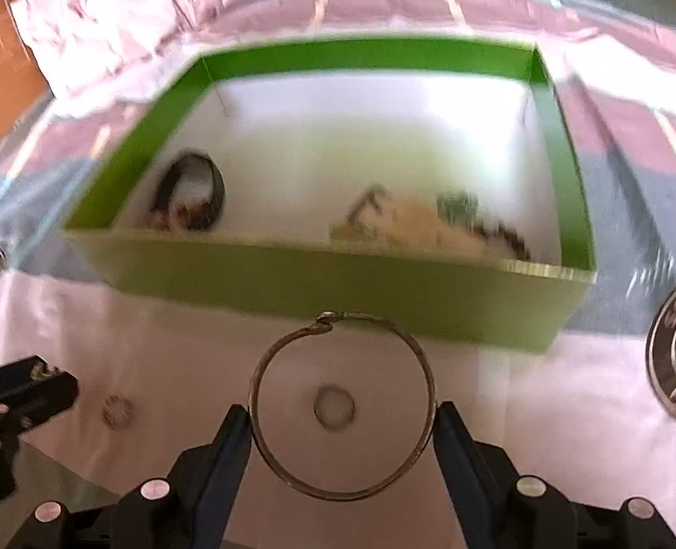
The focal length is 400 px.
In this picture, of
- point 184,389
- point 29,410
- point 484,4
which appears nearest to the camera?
point 29,410

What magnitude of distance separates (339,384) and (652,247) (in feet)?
0.67

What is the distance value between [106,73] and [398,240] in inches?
24.21

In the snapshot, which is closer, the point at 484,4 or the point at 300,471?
the point at 300,471

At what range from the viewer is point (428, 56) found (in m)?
0.25

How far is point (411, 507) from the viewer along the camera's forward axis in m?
0.15

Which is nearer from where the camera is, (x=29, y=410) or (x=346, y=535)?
(x=29, y=410)

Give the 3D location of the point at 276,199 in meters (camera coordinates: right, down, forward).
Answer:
(-0.042, -0.052, 0.266)

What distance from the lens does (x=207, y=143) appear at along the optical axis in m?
0.32

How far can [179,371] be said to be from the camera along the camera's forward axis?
0.677 ft

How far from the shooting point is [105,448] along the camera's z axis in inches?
7.30

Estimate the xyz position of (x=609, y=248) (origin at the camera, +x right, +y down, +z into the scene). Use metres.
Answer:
(0.168, -0.020, 0.203)

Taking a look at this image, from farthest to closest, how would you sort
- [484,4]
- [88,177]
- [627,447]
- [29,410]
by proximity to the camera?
[484,4]
[88,177]
[627,447]
[29,410]

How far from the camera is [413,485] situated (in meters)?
0.15

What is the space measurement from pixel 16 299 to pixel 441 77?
0.40 m

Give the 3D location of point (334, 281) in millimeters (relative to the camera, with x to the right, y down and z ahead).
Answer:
(-2, 3, 166)

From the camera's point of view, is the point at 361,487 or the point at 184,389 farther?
the point at 184,389

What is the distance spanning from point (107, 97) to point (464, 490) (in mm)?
614

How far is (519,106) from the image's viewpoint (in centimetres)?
26.4

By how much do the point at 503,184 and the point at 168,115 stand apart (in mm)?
249

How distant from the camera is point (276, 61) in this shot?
0.933ft

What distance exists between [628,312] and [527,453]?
10.3 centimetres

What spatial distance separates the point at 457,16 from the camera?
43.1cm
